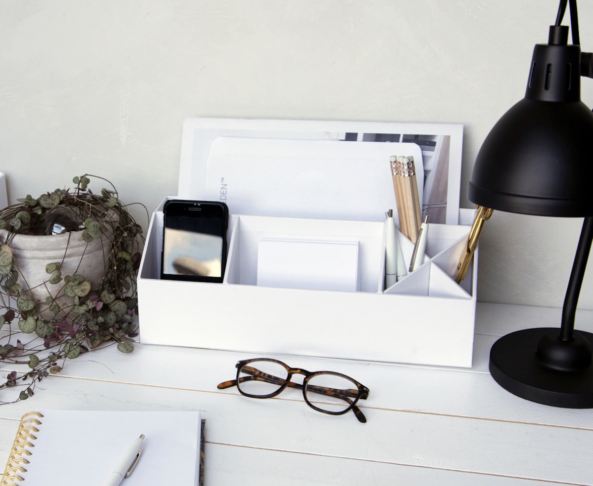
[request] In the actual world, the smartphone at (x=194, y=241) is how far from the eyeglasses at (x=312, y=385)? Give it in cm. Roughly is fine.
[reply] 21 cm
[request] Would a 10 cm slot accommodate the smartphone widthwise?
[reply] Yes
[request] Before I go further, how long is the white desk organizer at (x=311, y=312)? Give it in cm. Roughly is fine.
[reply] 34 cm
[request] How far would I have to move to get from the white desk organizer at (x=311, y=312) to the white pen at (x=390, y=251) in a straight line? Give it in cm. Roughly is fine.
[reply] 11 cm
